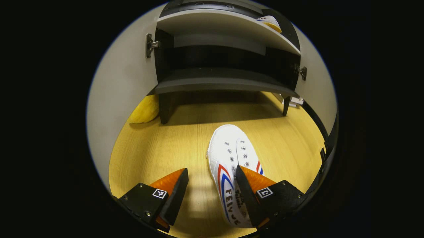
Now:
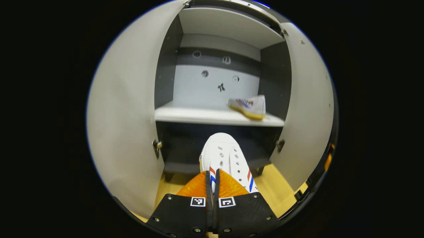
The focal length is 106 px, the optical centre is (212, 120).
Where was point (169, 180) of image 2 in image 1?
[166, 120]
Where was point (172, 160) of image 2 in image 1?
[168, 80]
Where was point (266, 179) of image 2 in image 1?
[292, 122]
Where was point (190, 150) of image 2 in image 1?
[198, 73]
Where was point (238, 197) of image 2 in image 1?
on the gripper
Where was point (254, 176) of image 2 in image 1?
[280, 116]
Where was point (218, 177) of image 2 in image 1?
on the gripper
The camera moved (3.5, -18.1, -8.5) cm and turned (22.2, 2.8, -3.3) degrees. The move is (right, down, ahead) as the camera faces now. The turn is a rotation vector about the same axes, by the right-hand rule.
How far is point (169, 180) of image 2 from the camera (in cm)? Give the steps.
In image 1: (166, 120)
Lens distortion: too large to triangulate
Estimated depth ≈ 34.4 cm
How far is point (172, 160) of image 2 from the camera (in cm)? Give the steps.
In image 1: (168, 80)
Lens distortion: too large to triangulate
Estimated depth ≈ 32.8 cm
